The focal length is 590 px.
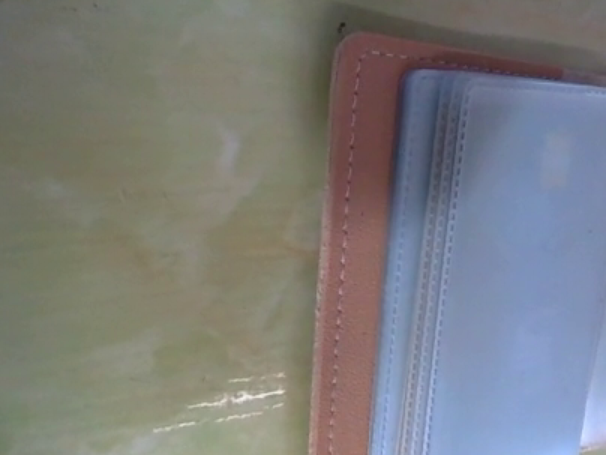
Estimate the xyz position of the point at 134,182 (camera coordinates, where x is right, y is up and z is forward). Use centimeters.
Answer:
(-2.5, 0.7, 9.1)

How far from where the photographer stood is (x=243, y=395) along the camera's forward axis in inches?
4.26

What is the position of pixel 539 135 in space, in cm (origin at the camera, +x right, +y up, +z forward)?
(4.7, 1.8, 11.3)

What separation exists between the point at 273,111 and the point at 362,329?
43 millimetres

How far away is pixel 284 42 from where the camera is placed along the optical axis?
9.8cm

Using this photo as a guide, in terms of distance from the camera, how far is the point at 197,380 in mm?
103

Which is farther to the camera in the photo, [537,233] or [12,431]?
[537,233]

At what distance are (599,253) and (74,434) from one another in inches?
4.46

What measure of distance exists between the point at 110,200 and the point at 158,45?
0.023 metres

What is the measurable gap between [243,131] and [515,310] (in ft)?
0.222

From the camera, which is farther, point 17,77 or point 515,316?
point 515,316

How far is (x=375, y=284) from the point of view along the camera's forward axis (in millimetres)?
110

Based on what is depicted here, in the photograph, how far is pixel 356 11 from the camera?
0.103 m

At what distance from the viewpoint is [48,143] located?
0.085m

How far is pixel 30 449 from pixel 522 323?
9.5cm

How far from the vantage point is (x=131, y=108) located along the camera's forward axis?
89 millimetres

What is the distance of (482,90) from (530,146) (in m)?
0.016

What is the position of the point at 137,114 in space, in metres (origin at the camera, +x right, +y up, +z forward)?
(-0.024, 0.016, 0.090)

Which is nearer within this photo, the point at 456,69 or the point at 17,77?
the point at 17,77

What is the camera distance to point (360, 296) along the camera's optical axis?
110 millimetres

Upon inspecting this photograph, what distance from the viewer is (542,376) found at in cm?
13.0
